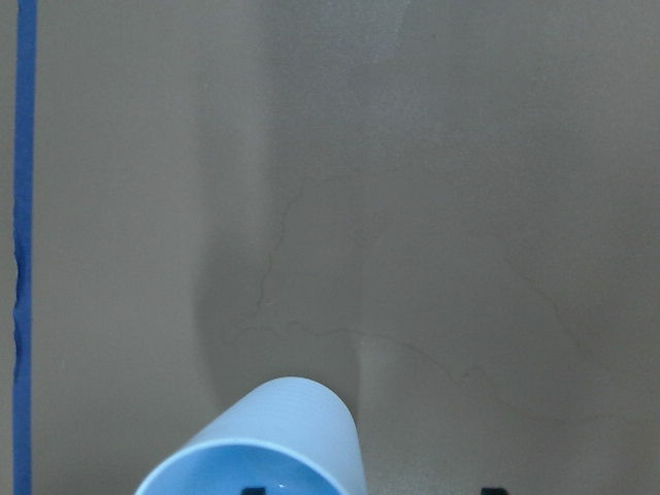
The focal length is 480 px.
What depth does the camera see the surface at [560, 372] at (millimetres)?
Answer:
about 208 millimetres
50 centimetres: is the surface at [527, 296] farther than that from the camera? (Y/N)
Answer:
N
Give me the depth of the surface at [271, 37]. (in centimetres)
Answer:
about 21.1 centimetres
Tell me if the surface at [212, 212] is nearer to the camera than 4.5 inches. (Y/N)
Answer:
N
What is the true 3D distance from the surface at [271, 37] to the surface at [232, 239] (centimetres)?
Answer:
about 9.2 centimetres
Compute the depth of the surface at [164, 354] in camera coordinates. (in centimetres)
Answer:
about 22.8 centimetres
